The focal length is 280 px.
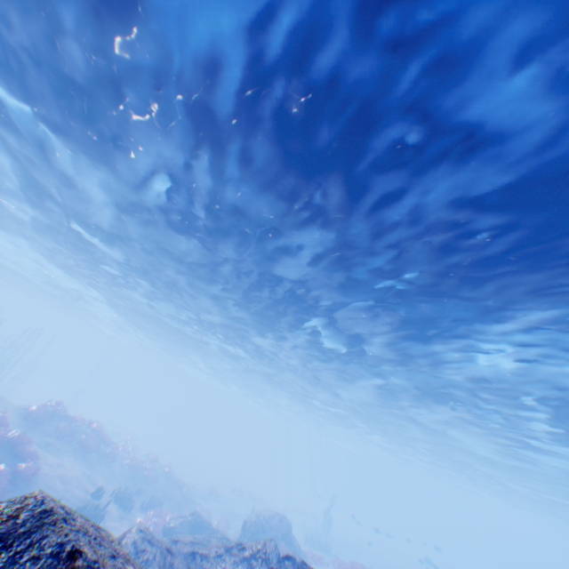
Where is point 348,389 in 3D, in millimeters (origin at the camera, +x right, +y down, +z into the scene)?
(5705, 9455, 25531)

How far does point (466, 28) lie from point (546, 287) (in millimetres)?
7303

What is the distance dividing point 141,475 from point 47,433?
904 centimetres

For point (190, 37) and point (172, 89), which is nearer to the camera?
point (190, 37)

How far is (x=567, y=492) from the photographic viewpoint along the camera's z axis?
89.3ft

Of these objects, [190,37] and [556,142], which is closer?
[556,142]

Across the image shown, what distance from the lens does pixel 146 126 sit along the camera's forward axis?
8.74m

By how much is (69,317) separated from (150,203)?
195 feet

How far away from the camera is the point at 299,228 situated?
32.9ft

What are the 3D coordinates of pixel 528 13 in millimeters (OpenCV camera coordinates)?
(3642, -4040, 4246)

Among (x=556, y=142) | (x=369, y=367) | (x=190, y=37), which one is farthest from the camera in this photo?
(x=369, y=367)

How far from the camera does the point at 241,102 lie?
23.0ft

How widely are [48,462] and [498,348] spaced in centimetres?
2399

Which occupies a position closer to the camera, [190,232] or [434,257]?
[434,257]

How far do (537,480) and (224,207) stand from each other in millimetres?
38795

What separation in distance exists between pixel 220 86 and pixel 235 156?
184 cm

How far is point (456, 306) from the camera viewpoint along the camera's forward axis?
34.2 ft

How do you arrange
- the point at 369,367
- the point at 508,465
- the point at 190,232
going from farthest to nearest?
the point at 508,465 → the point at 369,367 → the point at 190,232

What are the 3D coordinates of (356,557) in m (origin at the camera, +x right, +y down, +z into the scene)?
(8.89, 33.96, 35.34)

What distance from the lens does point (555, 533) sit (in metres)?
61.1

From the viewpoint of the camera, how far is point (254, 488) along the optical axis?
146 ft

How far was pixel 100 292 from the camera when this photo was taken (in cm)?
2934

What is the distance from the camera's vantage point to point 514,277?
8.41 metres
